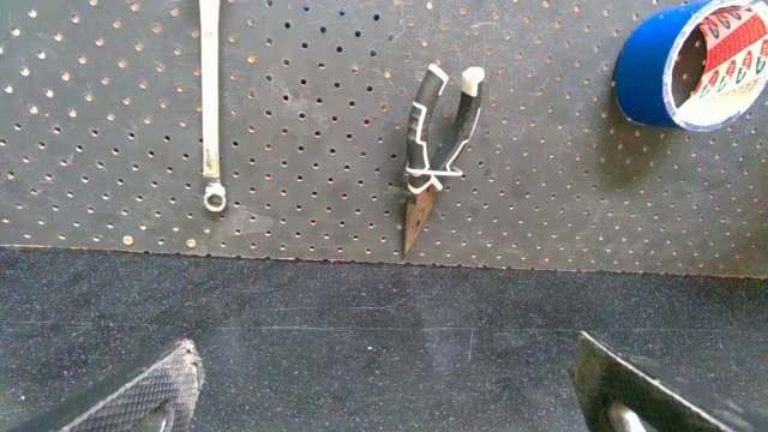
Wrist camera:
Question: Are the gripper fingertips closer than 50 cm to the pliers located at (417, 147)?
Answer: Yes.

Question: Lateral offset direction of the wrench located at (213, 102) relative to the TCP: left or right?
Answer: left

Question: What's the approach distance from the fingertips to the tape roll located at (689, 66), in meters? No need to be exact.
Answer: 0.30

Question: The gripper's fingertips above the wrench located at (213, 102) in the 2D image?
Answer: No.

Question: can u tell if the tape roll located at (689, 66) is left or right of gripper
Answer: right

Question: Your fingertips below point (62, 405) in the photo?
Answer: No.

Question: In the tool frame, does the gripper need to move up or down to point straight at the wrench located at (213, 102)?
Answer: up

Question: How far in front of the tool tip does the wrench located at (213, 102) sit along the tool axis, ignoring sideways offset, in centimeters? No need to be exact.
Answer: 22

